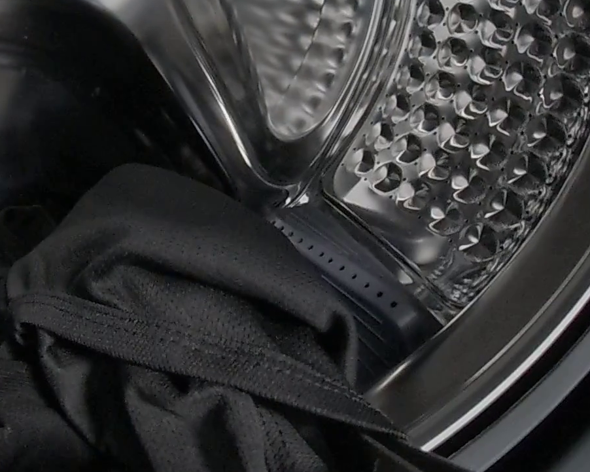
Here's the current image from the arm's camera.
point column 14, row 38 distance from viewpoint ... 0.13 m
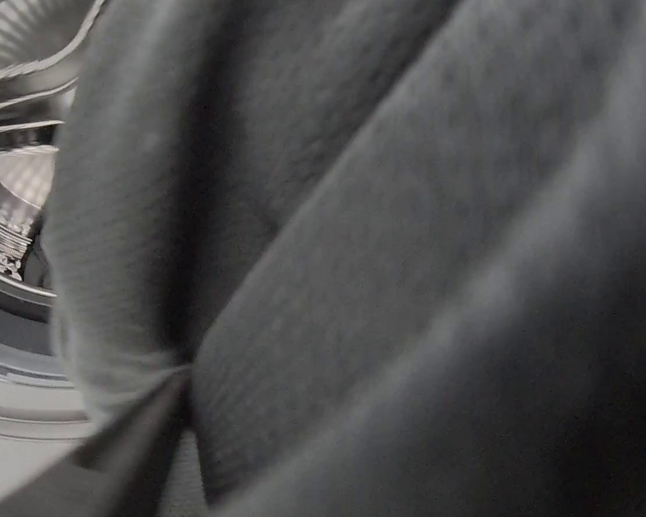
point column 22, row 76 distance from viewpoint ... 0.20 m
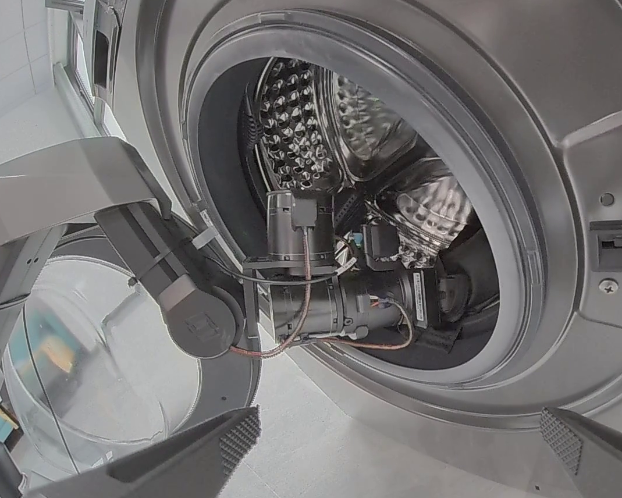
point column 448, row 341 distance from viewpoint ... 0.25 m
